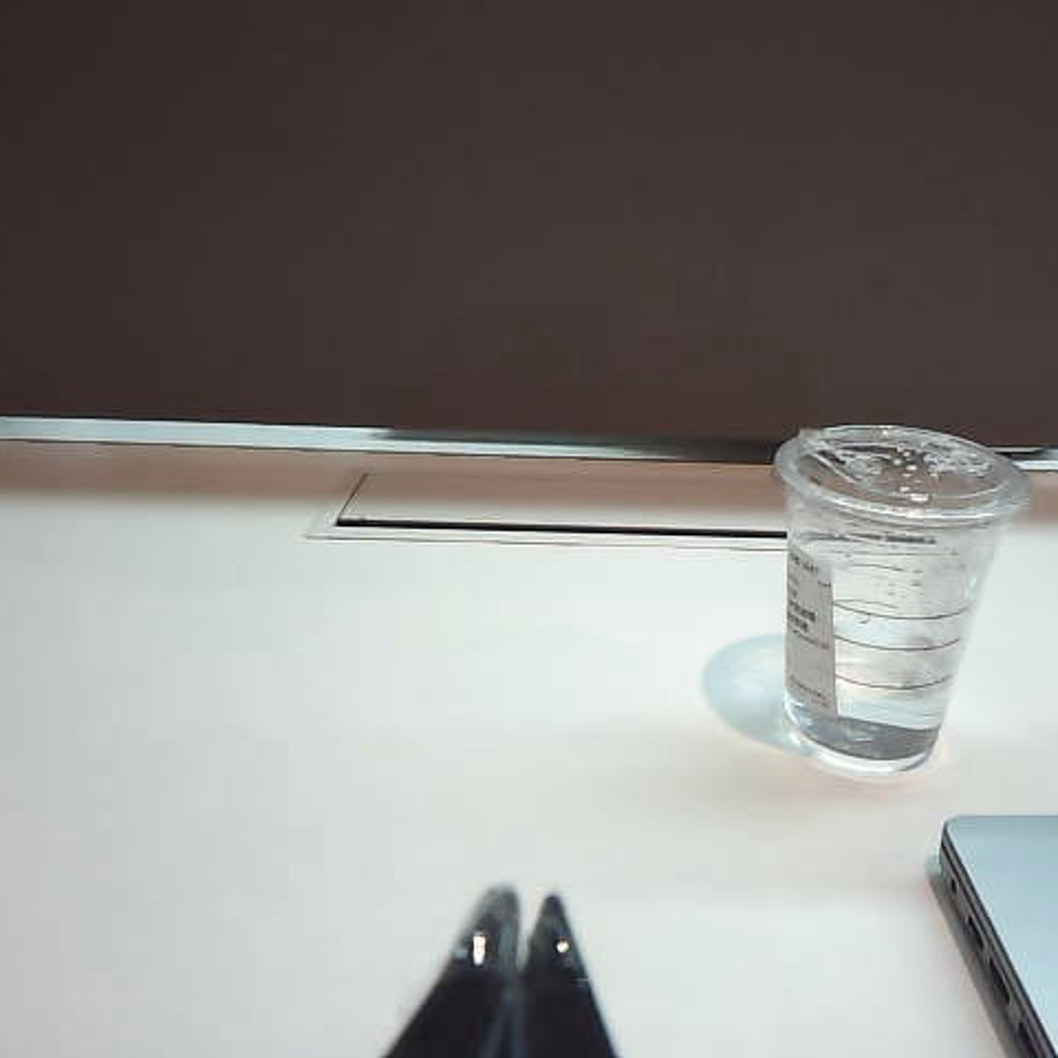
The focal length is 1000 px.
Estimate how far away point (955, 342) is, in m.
0.708
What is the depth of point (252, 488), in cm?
67.6
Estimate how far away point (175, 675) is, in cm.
46.5
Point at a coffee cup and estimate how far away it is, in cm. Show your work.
Location: (887, 602)
Edge pixels: (901, 428), (901, 770)
Apparent size = 770 - 428 = 342 px
True size ~ 14.1 cm
Depth = focal length * true size / apparent size = 1000 * 14.1 / 342 = 41.2 cm
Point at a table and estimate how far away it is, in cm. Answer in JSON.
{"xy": [234, 730], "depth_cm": 42.7}
